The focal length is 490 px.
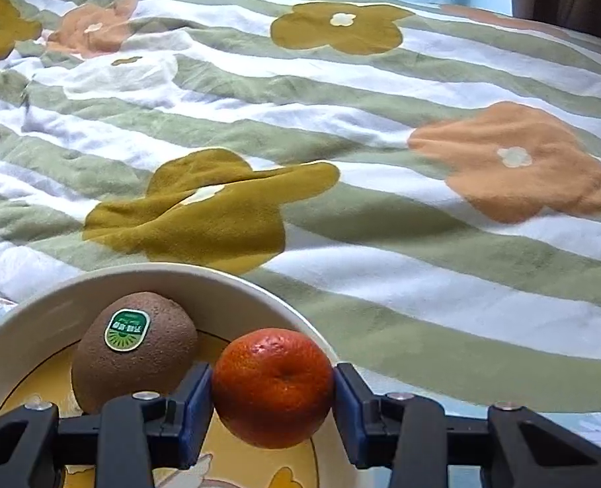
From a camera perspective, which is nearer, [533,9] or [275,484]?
[275,484]

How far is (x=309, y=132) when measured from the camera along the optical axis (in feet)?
2.220

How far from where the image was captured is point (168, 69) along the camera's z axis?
826 millimetres

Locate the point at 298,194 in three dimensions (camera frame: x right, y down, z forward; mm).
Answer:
(-2, -56, 554)

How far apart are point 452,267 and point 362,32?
55.9 centimetres

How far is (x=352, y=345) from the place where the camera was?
0.447 metres

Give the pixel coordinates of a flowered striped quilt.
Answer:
(330, 149)

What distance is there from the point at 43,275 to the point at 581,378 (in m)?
0.570

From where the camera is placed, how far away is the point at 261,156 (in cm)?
65.4

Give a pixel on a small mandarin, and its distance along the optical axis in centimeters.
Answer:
(274, 387), 12.4 centimeters

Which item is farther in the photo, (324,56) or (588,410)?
(324,56)

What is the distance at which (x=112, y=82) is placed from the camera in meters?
0.831

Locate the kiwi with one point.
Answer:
(135, 350)

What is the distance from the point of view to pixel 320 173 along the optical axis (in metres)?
0.577

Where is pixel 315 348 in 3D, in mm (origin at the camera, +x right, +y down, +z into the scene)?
(4, 29, 136)

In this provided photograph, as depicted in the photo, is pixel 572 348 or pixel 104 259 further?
pixel 104 259

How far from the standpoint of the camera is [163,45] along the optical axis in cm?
89.4

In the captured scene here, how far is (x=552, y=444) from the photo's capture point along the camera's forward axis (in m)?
0.077

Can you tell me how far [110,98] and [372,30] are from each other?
0.499 m

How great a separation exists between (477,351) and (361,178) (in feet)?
0.795
